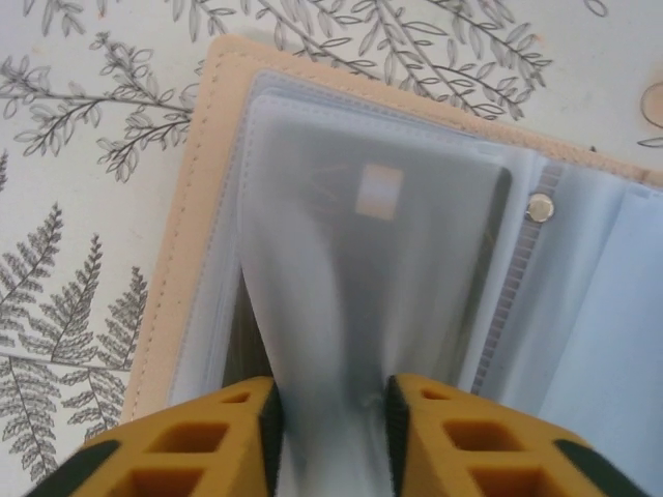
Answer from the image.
Operator: If the right side of the image is trimmed away right up to the gripper, is the snap stud removed?
Options: yes | no
Robot: yes
Operator: Poking the dark credit card seen at (425, 197) so it drifts toward the snap stud: left or right side, as the camera sees it?
Options: left | right
Robot: left
